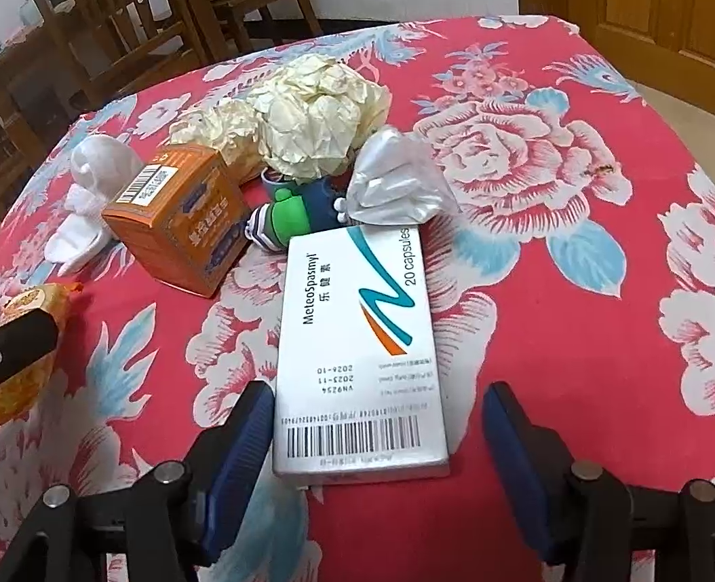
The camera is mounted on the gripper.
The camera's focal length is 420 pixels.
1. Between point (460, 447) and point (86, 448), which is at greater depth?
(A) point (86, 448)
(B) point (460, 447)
(A) point (86, 448)
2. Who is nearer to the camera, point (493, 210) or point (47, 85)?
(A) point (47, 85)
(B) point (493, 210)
(B) point (493, 210)
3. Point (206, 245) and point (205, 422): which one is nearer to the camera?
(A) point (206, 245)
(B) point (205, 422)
(B) point (205, 422)
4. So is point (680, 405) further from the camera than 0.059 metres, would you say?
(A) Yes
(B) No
(A) Yes
